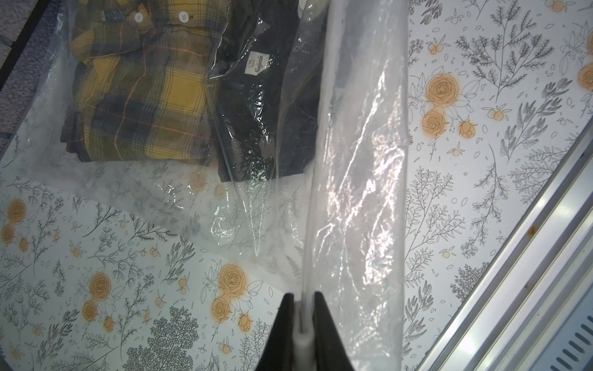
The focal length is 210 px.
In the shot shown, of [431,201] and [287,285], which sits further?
[287,285]

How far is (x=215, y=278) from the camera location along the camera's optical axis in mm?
296

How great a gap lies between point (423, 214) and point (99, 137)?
1.395 ft

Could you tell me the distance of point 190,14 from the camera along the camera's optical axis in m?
0.26

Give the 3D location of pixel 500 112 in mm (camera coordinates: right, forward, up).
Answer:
(242, 250, 81)

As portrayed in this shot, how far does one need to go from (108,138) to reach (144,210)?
0.10 metres

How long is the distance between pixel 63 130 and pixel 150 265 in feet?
0.69

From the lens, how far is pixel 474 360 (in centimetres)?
24.3

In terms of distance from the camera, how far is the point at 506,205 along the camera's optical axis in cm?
24.5

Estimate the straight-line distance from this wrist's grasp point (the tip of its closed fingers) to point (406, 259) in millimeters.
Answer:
214

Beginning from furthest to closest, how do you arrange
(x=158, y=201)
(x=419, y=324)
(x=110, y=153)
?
(x=158, y=201) > (x=110, y=153) > (x=419, y=324)

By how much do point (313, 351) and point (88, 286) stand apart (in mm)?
431

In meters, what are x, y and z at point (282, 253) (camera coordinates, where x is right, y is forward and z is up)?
(-0.022, 0.282, -0.088)

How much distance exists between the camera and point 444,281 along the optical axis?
251 mm

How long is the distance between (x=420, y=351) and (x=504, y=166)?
0.23 m

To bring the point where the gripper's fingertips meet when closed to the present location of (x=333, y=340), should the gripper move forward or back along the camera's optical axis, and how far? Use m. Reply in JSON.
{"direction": "back", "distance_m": 0.029}

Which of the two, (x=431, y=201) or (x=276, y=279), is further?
(x=276, y=279)

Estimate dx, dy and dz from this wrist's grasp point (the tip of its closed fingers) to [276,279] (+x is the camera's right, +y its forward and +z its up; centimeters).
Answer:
(-3.1, 18.7, -7.1)

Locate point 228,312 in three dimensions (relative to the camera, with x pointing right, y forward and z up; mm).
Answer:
(-98, 290, -168)

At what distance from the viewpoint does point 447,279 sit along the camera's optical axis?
25.1cm

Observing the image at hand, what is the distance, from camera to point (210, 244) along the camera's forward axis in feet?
0.98

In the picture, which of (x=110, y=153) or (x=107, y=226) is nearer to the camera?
(x=110, y=153)

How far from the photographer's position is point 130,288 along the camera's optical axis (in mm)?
315

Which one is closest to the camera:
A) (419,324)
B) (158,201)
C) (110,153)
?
(419,324)

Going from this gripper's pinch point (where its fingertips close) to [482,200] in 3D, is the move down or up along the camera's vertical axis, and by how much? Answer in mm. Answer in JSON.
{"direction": "up", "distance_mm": 32}

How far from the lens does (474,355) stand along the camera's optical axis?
24.3 centimetres
